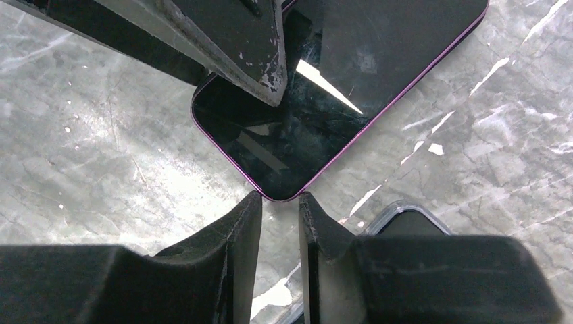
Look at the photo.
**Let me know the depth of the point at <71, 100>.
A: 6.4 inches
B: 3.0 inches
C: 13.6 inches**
A

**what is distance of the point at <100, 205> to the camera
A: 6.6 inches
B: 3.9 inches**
A

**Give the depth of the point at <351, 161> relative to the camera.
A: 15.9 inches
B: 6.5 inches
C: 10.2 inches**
B

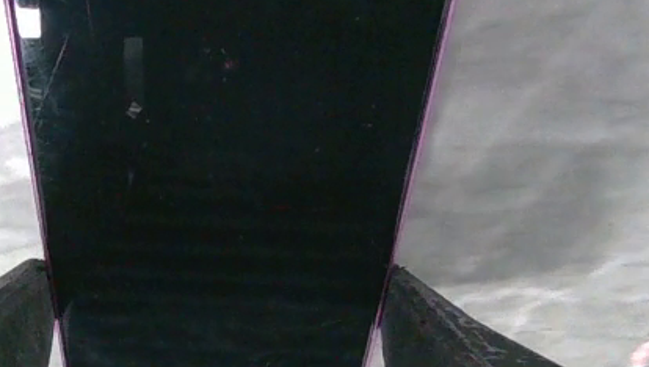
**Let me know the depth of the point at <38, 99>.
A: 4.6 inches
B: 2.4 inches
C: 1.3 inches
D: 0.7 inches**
A

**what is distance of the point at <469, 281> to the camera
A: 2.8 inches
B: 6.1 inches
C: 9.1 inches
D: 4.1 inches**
B

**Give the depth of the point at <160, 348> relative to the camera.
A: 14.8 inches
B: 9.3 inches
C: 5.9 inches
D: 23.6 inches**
C

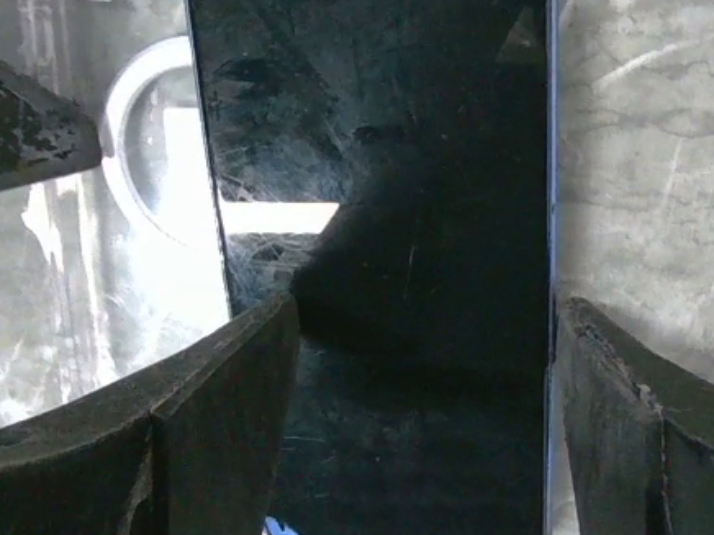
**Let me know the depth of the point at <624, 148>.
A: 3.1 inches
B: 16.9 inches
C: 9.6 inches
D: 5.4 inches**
D

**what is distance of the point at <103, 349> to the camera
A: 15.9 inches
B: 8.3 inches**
B

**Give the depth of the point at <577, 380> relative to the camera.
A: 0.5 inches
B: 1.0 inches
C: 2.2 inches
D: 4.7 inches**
D

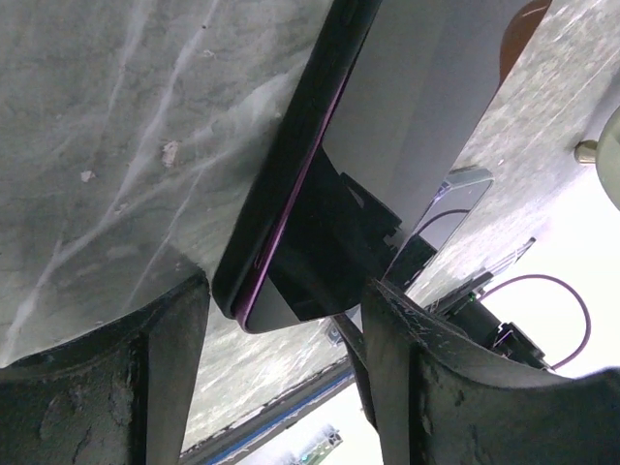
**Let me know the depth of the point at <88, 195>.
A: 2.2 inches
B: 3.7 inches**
B

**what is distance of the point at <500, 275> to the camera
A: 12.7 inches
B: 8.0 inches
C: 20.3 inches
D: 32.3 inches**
D

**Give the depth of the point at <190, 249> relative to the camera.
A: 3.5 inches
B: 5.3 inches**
B

